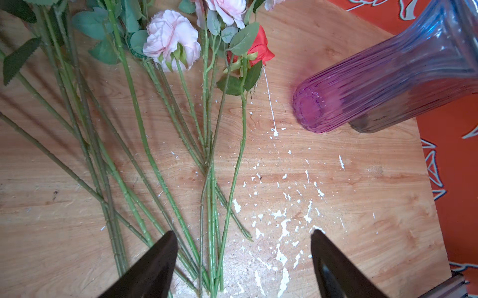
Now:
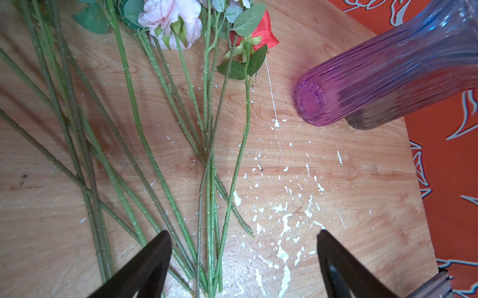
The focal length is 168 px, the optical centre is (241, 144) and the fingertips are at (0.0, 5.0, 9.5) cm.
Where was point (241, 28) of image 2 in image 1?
[237, 47]
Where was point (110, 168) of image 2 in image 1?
[123, 183]
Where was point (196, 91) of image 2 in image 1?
[197, 108]
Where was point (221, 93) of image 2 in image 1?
[220, 109]
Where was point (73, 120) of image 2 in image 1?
[91, 144]
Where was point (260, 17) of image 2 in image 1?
[255, 34]
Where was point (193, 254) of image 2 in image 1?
[196, 257]
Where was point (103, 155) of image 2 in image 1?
[117, 172]
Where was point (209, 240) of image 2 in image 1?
[210, 245]
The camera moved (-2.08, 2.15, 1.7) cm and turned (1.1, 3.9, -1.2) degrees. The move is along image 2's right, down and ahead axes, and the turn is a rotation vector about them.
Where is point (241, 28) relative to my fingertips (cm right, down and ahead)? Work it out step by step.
Same point in image 1: (237, 47)
Lens distortion: small
With the camera's turn undone = (237, 47) rotated by (-1.1, -3.9, 1.2) degrees = (228, 51)
Parallax in y = 51 - 28 = 23 px
Pixels from centre = 51 - 144 = -93 px
Depth = (focal length × move down - pixels from centre × move ahead) / parallax = (168 × 2.15 - (-93) × 1.7) / 23 = (361.2 - (-158.1)) / 23 = 519.3 / 23 = 22.6 cm
Right of the camera ≈ 0.0 cm
Down from the camera ≈ -14.7 cm
From the fingertips = (right, down, depth) - fingertips = (0.0, -14.7, 22.6) - (0.0, 5.0, 9.5) = (0.0, -19.7, 13.1) cm
If I closed now, would that point be between the fingertips? no
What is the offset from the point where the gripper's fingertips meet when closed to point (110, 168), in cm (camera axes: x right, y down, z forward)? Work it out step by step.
Same point in image 1: (123, 183)
Lens distortion: small, but non-square pixels can throw off triangulation
Depth by eye ≈ 16.6 cm
Right of the camera = (x - centre x) × depth / focal length = (110 - 241) × 16.6 / 168 = -12.9 cm
Down from the camera = (y - centre y) × depth / focal length = (168 - 144) × 16.6 / 168 = 2.4 cm
From the fingertips = (right, down, depth) - fingertips = (-12.9, 2.4, 16.6) - (0.0, 5.0, 9.5) = (-12.9, -2.6, 7.1) cm
If I closed now, would that point be between the fingertips? no
